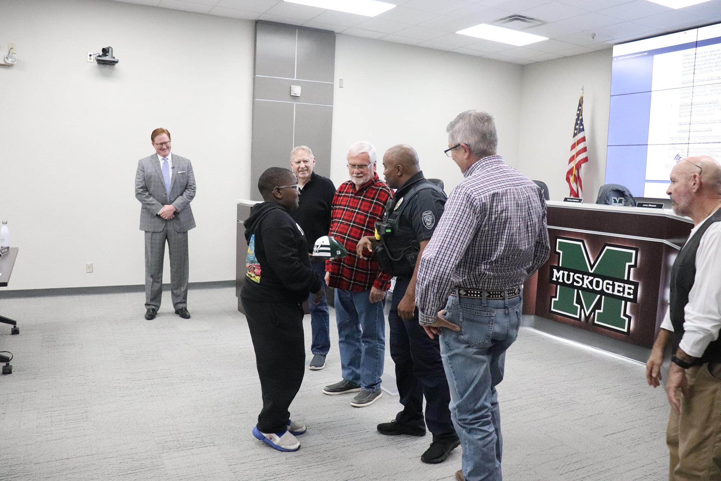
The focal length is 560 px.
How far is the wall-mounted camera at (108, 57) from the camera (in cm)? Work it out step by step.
Endpoints: (95, 60), (118, 60)
Physical size ≈ 23.9 cm
Apparent size = 118 - 95 = 23 px
Depth = focal length · physical size / apparent size = 560 · 23.9 / 23 = 581.9 cm
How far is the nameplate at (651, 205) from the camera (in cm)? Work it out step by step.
Endpoints: (636, 204), (663, 206)
Physical size ≈ 22.0 cm
Apparent size = √((663 - 636)² + (206 - 204)²) = 27 px
Depth = focal length · physical size / apparent size = 560 · 22.0 / 27 = 456.3 cm
